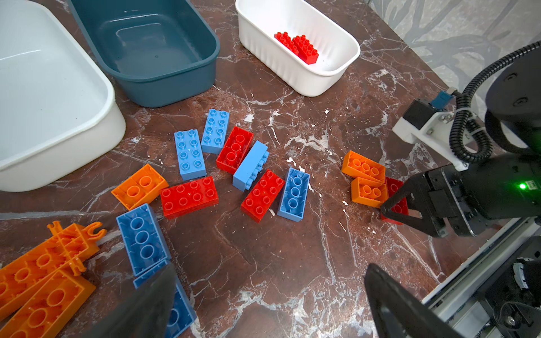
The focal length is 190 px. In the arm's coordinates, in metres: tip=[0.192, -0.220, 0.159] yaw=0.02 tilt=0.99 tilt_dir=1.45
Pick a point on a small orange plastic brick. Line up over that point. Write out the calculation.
Small orange plastic brick: at (139, 189)
Spot straight below the gripper: (241, 280)
Offset right in the picture: about -0.127 m
Offset up in the picture: about 0.091 m
Picture right, in the arm's axes = (cos(yaw), sin(yaw)) = (cos(0.02), sin(0.02)) = (1.000, 0.020)
Picture up, in the arm's axes = (-sin(yaw), cos(yaw)) = (-0.020, 1.000)
Move = offset right * picture right + offset up * picture up = -0.127 * (1.000, 0.020) + 0.091 * (-0.020, 1.000) = (-0.129, 0.088) m
New position = tip + move = (0.192, -0.220) + (-0.129, 0.088) = (0.063, -0.132) m
Length of the move = sqrt((-0.129)^2 + 0.088^2) = 0.156 m
Lined up to begin with (within 0.02 m)? 0.156 >= 0.02, so no
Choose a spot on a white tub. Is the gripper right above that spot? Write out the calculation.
White tub: at (62, 123)
Spot straight below the gripper: (241, 280)
Offset right in the picture: about -0.254 m
Offset up in the picture: about 0.179 m
Picture right, in the arm's axes = (cos(yaw), sin(yaw)) = (cos(0.02), sin(0.02)) = (1.000, 0.020)
Picture up, in the arm's axes = (-sin(yaw), cos(yaw)) = (-0.020, 1.000)
Move = offset right * picture right + offset up * picture up = -0.254 * (1.000, 0.020) + 0.179 * (-0.020, 1.000) = (-0.258, 0.174) m
New position = tip + move = (0.192, -0.220) + (-0.258, 0.174) = (-0.066, -0.046) m
Length of the move = sqrt((-0.258)^2 + 0.174^2) = 0.311 m
Lined up (within 0.02 m)? 0.311 >= 0.02, so no
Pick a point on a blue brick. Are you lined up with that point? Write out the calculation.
Blue brick: at (147, 249)
Spot straight below the gripper: (241, 280)
Offset right in the picture: about -0.103 m
Offset up in the picture: about 0.028 m
Picture right, in the arm's axes = (cos(yaw), sin(yaw)) = (cos(0.02), sin(0.02)) = (1.000, 0.020)
Picture up, in the arm's axes = (-sin(yaw), cos(yaw)) = (-0.020, 1.000)
Move = offset right * picture right + offset up * picture up = -0.103 * (1.000, 0.020) + 0.028 * (-0.020, 1.000) = (-0.104, 0.026) m
New position = tip + move = (0.192, -0.220) + (-0.104, 0.026) = (0.088, -0.194) m
Length of the move = sqrt((-0.104)^2 + 0.026^2) = 0.107 m
Lined up (within 0.02 m)? 0.107 >= 0.02, so no
